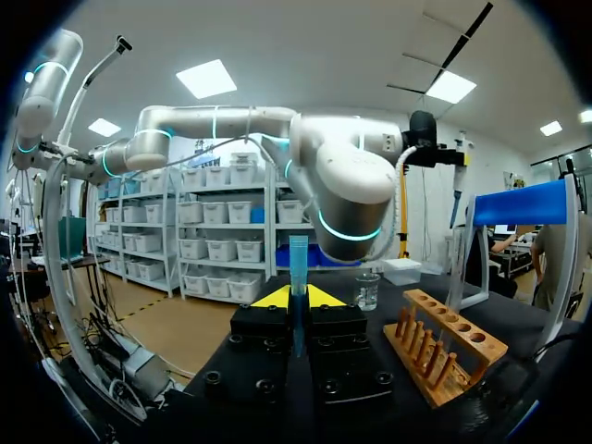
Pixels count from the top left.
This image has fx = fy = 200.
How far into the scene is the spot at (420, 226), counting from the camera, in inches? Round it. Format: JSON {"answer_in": 92}
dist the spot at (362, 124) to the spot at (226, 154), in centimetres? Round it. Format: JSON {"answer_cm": 265}
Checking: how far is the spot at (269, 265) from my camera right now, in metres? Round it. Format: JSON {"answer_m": 1.91}
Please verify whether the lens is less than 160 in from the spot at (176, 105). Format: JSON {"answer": true}
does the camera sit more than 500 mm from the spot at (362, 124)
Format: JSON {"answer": false}
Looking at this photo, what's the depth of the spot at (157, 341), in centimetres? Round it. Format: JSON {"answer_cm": 102}
